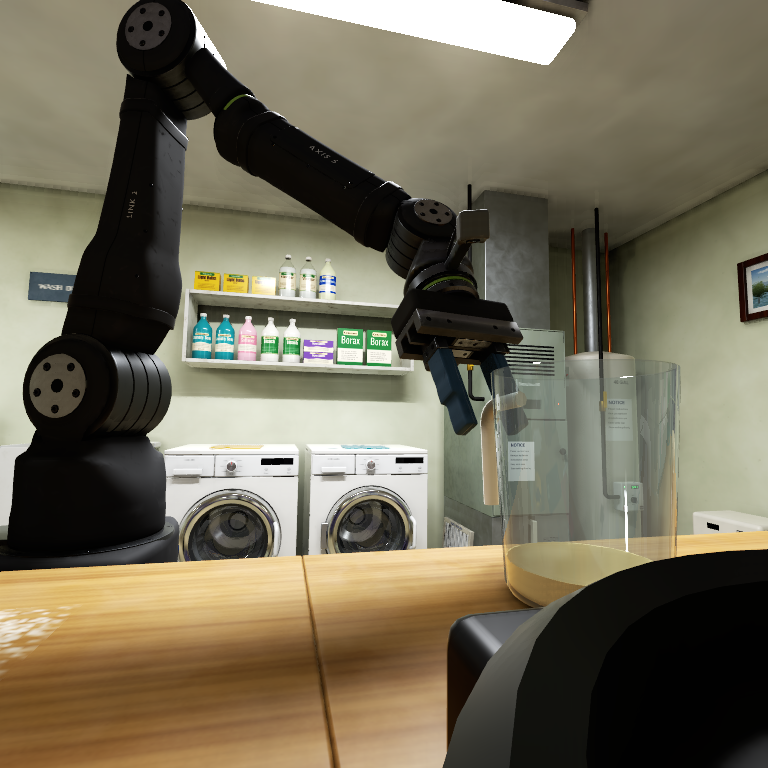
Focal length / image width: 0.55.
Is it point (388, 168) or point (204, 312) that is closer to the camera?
point (388, 168)

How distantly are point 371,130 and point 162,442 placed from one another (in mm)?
2003

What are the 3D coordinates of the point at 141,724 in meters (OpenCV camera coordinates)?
(-0.084, 0.118, 0.152)

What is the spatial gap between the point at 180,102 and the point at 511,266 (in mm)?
2170

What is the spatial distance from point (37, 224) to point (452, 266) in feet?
9.89

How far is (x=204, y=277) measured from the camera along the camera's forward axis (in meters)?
2.44

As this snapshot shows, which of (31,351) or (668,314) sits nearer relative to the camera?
(31,351)

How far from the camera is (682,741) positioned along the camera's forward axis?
0.07 meters

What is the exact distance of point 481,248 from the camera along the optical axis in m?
2.49

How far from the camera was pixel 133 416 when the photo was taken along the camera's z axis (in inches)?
20.01

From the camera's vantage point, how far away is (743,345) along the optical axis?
2.33m

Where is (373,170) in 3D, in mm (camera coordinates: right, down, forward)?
(-55, -1116, 2302)

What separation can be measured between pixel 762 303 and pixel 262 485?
8.684 ft

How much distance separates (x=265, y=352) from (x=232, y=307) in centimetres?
44.2

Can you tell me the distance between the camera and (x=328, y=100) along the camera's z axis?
1.81 metres

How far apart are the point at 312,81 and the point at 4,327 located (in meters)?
2.12

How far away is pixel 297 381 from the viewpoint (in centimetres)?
275.1

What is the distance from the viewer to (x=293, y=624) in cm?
22.9

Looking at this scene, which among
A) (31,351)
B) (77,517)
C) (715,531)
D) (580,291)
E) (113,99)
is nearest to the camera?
(77,517)

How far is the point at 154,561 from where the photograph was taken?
47.4 cm

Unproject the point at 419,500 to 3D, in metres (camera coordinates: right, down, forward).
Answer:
(0.182, 0.598, 2.259)

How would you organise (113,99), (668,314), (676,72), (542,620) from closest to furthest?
(542,620) < (676,72) < (113,99) < (668,314)

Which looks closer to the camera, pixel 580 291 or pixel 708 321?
pixel 708 321
